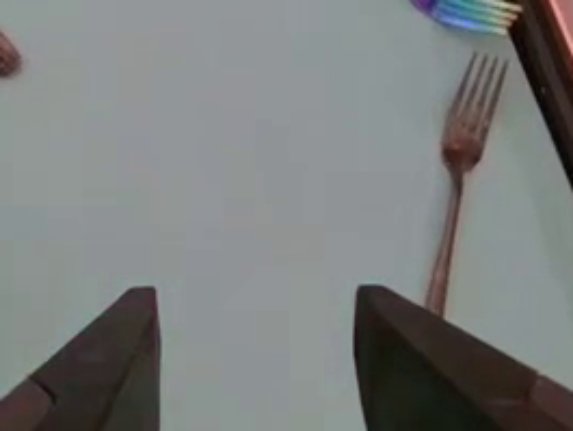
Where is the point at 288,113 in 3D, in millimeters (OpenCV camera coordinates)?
(0, -60, 422)

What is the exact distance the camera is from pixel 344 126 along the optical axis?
42.5 cm

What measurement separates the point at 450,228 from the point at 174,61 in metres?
0.189

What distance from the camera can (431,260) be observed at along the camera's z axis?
16.38 inches

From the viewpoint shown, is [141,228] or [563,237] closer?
[141,228]

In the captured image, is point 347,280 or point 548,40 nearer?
point 347,280

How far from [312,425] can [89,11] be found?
274 mm

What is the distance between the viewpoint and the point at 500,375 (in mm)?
79

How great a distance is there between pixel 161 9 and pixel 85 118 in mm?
83

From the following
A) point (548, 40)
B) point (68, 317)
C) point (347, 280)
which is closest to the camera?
point (68, 317)

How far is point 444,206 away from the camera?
424 mm

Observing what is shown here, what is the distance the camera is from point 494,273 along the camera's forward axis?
0.420 metres

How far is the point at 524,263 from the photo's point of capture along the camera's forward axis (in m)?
0.424

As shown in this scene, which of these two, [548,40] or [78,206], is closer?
[78,206]

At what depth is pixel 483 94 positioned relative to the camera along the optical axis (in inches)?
17.32

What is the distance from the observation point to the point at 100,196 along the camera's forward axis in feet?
1.290

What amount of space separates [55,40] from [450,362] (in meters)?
0.382

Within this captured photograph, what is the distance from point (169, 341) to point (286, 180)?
0.114 meters

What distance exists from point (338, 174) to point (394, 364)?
33.3 cm

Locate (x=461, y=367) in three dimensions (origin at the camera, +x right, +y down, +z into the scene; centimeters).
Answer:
(1.9, 1.7, 8.1)

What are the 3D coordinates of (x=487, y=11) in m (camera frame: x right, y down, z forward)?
(0.119, -0.123, 0.444)

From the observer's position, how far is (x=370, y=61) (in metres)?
0.436

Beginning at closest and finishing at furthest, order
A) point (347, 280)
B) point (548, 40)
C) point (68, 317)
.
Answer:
point (68, 317), point (347, 280), point (548, 40)
